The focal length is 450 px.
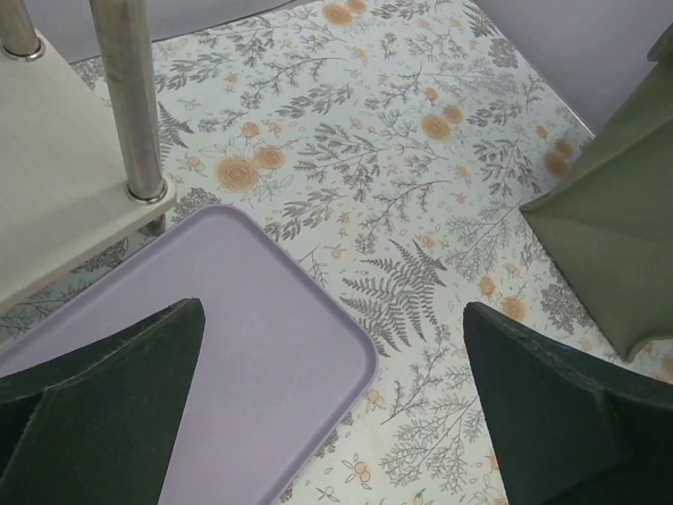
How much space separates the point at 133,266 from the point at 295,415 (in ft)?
0.609

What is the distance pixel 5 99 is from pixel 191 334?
12.66 inches

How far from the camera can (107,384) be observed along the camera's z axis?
8.9 centimetres

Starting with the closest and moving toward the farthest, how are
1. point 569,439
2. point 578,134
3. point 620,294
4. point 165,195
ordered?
point 569,439 < point 165,195 < point 620,294 < point 578,134

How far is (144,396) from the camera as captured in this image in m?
0.105

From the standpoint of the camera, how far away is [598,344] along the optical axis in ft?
1.647

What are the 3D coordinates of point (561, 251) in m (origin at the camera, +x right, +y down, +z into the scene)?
(0.263, -0.001, 0.519)

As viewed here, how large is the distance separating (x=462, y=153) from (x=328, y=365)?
32.2cm

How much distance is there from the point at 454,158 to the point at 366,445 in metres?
0.350

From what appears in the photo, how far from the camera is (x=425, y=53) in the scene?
61.2 cm

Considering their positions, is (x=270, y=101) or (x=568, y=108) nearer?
(x=270, y=101)

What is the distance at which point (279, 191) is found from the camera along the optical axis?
1.490 ft

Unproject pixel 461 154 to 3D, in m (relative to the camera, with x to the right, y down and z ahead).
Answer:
(0.155, -0.121, 0.555)

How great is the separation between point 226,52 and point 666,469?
0.543 metres

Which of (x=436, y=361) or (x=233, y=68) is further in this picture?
(x=233, y=68)

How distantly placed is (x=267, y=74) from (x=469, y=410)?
16.54 inches

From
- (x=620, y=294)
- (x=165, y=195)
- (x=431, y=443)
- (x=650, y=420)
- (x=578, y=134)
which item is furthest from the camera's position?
(x=578, y=134)

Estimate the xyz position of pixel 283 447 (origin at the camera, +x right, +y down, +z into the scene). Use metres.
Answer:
(-0.043, 0.158, 0.356)

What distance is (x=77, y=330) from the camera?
0.344 m

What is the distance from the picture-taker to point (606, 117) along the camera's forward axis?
680 millimetres

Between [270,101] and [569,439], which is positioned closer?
[569,439]

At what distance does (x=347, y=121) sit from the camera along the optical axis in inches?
20.43

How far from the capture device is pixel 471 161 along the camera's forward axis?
55.5 cm
